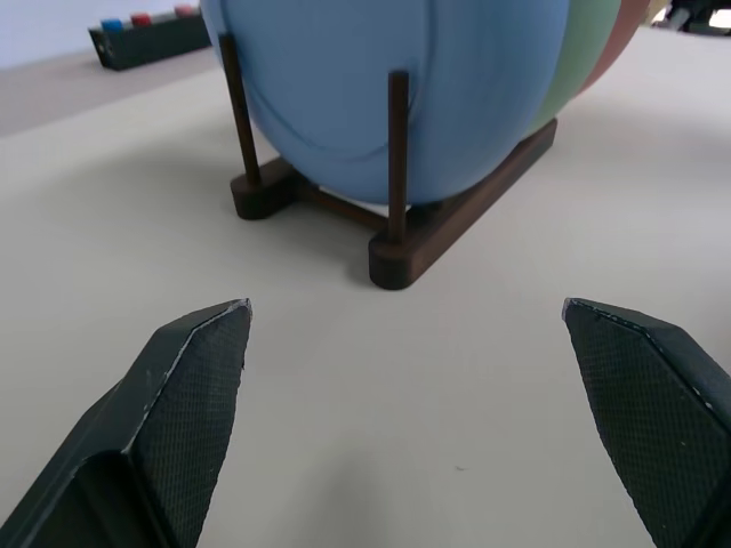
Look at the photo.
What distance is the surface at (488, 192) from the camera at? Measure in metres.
0.270 m.

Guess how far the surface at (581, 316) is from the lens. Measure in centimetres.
9.4 cm.

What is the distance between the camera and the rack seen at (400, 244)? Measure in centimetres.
21.7 cm.

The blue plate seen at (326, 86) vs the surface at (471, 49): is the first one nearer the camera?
No.

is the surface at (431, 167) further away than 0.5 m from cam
No.

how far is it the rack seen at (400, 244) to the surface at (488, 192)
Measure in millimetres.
85 mm.

